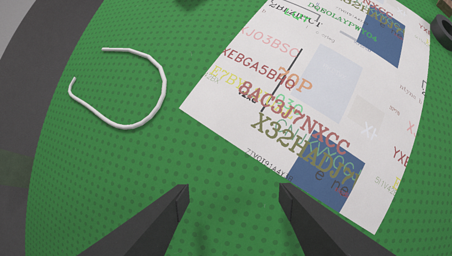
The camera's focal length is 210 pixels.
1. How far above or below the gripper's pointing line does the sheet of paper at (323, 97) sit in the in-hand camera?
Aligning the fingers with the sheet of paper, as seen in the wrist camera, takes a vertical move of 7.0 centimeters up.
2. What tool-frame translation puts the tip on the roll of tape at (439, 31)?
The hand-frame displacement from the fingertips to the roll of tape is 28.1 centimeters to the right, 17.4 centimeters up and 3.2 centimeters forward.
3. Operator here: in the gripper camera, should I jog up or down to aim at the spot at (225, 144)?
In my own camera frame, to point at the spot at (225, 144) I have to go up.
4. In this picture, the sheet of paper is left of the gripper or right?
With the gripper as reference, the sheet of paper sits to the right.
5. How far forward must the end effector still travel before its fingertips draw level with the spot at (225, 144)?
Measured along the approach axis, the fingertips are short of the spot at (225, 144) by 3.5 centimeters.
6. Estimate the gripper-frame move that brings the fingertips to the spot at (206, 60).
The fingertips will meet the spot at (206, 60) after a gripper-frame move of 2.8 centimeters to the left, 10.9 centimeters up and 6.5 centimeters forward.
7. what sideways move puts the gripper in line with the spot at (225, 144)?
Laterally, the spot at (225, 144) lies away from the gripper tips by 0.7 centimeters to the left.
